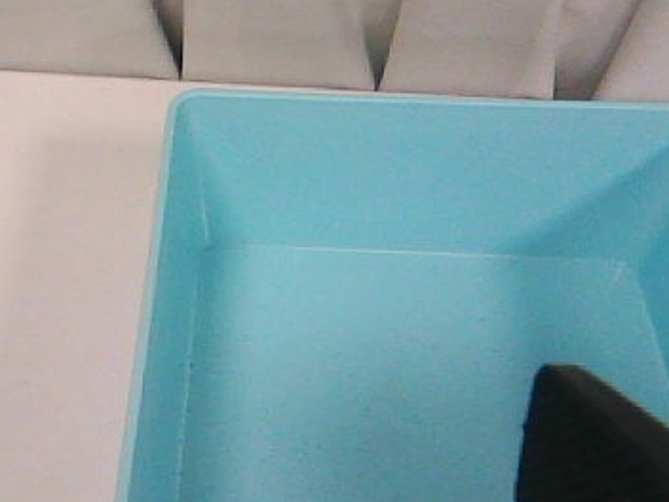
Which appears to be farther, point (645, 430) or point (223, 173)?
point (223, 173)

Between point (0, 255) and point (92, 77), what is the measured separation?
0.135 metres

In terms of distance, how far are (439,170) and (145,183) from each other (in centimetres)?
16.4

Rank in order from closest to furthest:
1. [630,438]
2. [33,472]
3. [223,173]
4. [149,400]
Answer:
[630,438] < [149,400] < [33,472] < [223,173]

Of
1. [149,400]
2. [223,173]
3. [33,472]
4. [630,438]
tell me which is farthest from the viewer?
[223,173]

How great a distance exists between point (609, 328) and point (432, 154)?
0.122m

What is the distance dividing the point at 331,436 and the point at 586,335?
0.133 metres

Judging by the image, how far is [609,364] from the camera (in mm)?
453

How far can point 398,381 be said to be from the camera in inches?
17.26

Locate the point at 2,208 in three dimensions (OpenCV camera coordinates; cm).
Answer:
(-17.5, -2.2, 48.1)

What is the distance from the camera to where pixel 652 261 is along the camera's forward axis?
462 millimetres

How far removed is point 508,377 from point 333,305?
8.6 cm

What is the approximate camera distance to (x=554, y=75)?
1.754ft

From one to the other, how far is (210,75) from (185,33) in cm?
3.7

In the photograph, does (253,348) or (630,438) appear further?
(253,348)

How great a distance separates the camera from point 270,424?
1.373 feet

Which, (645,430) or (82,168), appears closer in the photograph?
(645,430)

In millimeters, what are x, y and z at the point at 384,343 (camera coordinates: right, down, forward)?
(23, 43, 449)

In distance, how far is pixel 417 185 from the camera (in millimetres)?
441

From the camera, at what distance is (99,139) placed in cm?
51.4

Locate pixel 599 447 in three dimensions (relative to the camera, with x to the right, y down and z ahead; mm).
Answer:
(27, 20, 101)

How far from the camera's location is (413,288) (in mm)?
469

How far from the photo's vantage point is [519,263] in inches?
19.01
